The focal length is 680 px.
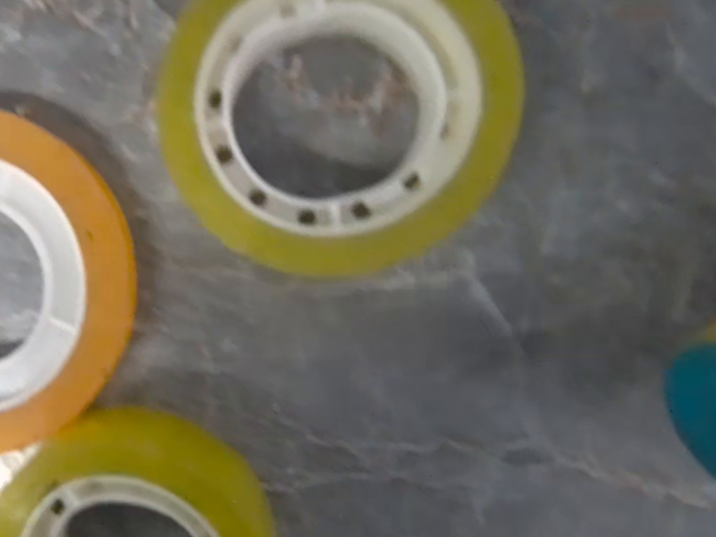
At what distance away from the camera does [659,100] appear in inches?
4.92

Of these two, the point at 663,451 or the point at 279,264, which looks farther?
the point at 663,451

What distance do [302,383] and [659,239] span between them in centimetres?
5.9

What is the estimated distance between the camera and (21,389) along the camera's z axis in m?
0.102

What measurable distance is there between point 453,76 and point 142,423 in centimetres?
6.6

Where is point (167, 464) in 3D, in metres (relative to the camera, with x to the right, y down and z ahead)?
(-0.029, 0.028, 0.099)

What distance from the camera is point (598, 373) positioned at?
0.126 meters

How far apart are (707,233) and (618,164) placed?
0.056 ft

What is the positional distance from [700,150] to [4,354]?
0.116m

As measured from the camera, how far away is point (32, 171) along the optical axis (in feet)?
0.330

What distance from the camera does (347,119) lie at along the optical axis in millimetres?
117

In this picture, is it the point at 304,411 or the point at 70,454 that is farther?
the point at 304,411

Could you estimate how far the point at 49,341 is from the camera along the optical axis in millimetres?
102

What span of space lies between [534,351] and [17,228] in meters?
0.088

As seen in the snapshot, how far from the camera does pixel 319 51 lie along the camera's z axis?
0.379 feet

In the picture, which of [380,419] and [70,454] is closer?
[70,454]

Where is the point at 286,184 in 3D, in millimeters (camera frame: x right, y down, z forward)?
(-12, -13, 115)

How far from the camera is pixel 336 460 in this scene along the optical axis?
119mm

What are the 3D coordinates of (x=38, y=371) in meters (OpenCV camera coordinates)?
(-0.052, 0.015, 0.102)

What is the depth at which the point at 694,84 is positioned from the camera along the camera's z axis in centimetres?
12.6
